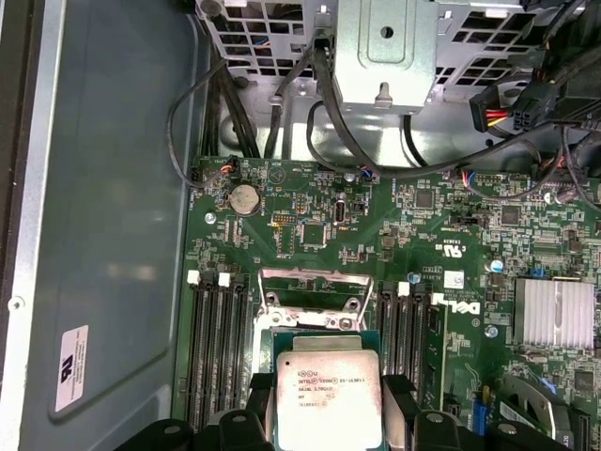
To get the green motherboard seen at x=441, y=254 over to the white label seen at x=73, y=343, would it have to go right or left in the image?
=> Left
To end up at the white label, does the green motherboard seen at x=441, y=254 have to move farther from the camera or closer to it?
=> Closer
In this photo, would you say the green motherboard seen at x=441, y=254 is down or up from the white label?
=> Up
